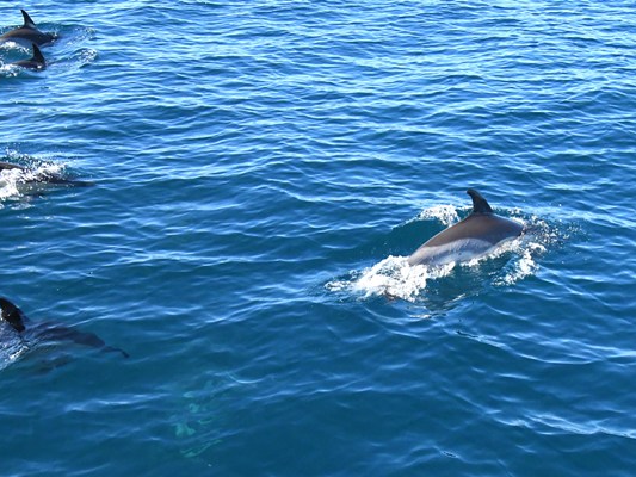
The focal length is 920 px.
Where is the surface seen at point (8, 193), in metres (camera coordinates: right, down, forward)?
(-8.05, -1.16, 23.79)

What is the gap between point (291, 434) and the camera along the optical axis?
15.2m

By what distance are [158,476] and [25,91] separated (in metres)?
21.3

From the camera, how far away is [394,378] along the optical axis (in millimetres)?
16716

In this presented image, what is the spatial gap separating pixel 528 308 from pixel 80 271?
981 cm

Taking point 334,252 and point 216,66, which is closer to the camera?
point 334,252

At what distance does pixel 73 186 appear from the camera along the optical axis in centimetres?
2463

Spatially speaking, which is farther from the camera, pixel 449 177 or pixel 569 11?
pixel 569 11

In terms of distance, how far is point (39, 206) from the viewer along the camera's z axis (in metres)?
23.5

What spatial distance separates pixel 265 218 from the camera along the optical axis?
23.1 metres

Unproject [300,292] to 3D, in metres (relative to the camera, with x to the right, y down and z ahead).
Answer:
(-0.38, 1.16, 19.59)

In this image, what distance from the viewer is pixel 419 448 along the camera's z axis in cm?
1485

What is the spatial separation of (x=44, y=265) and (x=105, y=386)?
5.25 metres

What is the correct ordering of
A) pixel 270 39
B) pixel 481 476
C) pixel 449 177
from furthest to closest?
pixel 270 39
pixel 449 177
pixel 481 476

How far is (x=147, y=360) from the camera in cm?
1716

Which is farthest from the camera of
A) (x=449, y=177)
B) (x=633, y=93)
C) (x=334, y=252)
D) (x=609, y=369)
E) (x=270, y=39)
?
(x=270, y=39)

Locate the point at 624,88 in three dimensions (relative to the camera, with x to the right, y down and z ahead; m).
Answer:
(10.83, -5.29, 32.47)

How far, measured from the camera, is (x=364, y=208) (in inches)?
928

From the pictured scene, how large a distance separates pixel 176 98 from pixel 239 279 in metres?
12.9

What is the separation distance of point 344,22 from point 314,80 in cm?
887

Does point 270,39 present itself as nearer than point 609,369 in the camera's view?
No

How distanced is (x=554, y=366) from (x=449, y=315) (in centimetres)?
247

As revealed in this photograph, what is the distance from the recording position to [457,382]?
16663mm
